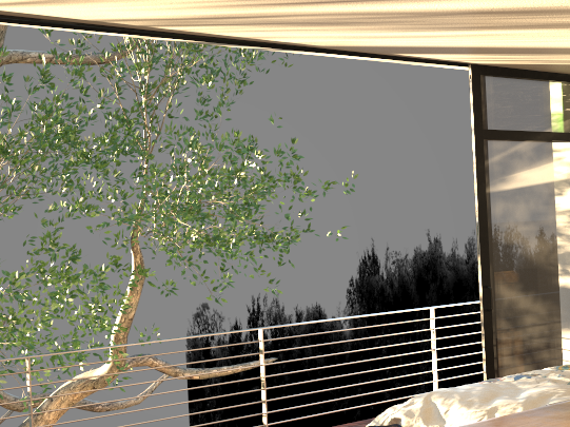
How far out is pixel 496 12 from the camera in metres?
3.34

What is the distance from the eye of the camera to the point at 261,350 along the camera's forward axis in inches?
252

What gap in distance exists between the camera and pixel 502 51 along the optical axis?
199 inches

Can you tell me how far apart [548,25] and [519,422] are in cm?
212

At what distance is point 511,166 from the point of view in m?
6.41

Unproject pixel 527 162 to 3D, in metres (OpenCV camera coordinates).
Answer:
(1.70, -0.35, 6.51)

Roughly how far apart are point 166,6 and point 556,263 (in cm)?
400

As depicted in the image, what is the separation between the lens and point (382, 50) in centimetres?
538

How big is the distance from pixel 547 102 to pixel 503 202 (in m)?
0.88

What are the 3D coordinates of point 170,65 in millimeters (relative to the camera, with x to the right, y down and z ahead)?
(-1179, -1516, 9639)

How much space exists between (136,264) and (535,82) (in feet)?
19.3

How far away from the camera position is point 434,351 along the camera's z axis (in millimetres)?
7371

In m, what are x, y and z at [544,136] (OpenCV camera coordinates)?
(1.84, -0.55, 6.62)

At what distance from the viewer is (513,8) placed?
127 inches

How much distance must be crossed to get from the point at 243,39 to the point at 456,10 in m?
1.97

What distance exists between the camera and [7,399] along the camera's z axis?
47.7 ft

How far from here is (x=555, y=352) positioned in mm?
6605

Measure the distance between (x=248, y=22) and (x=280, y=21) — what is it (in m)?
0.19
